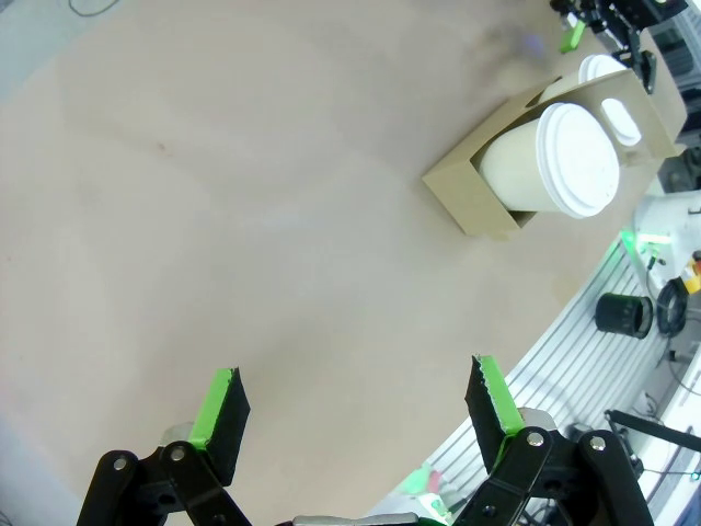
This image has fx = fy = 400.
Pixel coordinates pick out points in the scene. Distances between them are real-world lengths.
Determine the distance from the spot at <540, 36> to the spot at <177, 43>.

Roughly 48.0 centimetres

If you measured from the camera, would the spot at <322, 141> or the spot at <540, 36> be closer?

The spot at <322, 141>

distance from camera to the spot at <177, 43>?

Roughly 33.0 centimetres

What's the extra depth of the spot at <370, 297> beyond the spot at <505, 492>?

Roughly 32.2 centimetres

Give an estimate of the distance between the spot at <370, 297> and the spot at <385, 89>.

Roughly 22.0 centimetres

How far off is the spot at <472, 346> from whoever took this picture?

Roughly 43.1 centimetres

